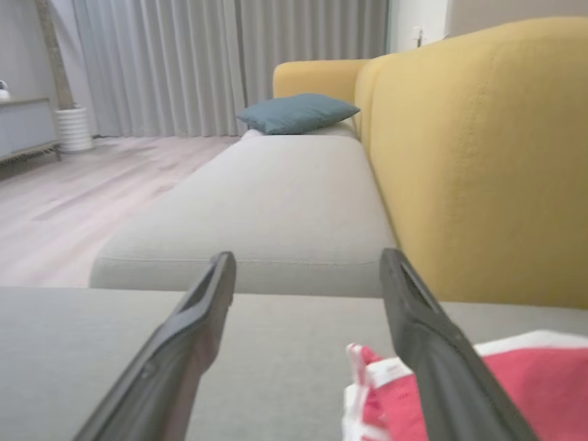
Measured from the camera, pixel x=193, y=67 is 3.61 m away.
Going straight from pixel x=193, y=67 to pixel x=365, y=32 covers 1.69 m.
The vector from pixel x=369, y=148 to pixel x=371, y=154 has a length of 0.09 m.
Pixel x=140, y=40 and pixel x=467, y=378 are 4.20 m apart.
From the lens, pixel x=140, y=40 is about 3.55 m away.
